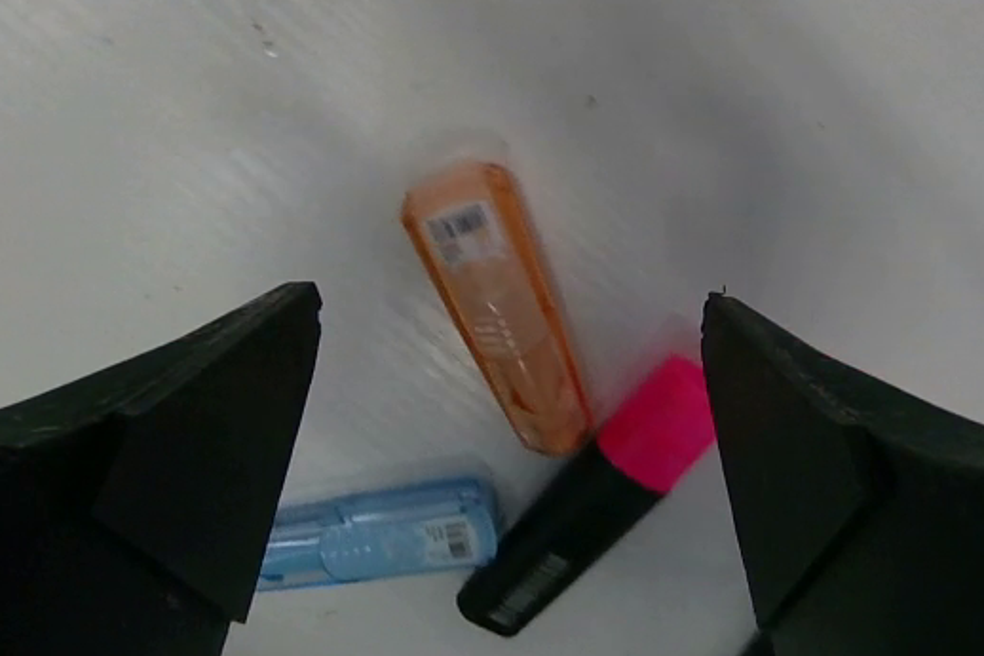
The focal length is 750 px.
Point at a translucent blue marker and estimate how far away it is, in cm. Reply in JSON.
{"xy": [375, 535], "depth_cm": 20.7}
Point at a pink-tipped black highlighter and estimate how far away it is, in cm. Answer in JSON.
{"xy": [593, 512], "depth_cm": 20.7}
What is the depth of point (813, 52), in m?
0.18
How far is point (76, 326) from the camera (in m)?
0.19
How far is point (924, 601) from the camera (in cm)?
6.5
